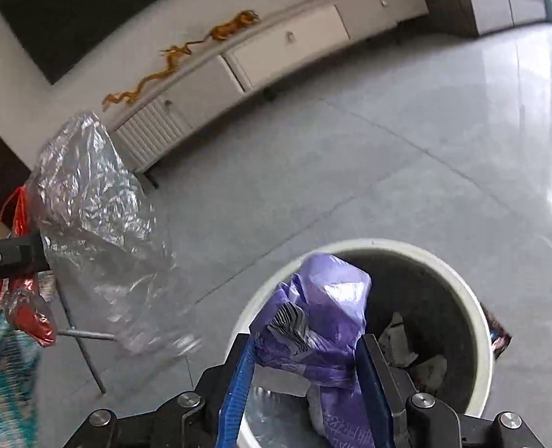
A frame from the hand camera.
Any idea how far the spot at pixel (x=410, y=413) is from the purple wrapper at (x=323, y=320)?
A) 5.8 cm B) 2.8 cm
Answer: A
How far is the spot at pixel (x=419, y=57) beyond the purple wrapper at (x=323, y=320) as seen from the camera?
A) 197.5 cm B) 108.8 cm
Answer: B
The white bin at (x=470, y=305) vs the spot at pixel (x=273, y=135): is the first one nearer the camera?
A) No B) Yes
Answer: B
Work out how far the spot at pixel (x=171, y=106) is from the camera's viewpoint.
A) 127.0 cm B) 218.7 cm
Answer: A
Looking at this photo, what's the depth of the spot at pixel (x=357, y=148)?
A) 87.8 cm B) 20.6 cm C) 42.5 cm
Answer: A
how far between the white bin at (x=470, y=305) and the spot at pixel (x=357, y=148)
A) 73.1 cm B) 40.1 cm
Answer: A
